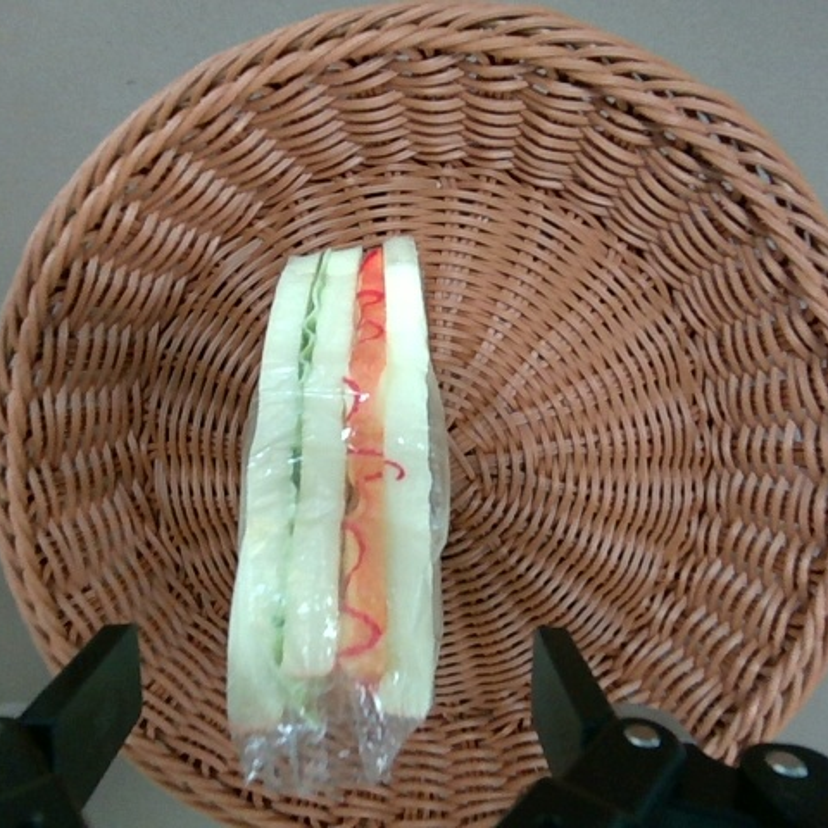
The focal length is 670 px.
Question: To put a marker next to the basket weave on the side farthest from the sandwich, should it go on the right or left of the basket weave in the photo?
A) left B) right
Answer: B) right

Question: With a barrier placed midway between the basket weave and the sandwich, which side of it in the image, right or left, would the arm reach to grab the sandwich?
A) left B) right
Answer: A) left

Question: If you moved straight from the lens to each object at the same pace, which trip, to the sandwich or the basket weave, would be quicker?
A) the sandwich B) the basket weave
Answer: A) the sandwich

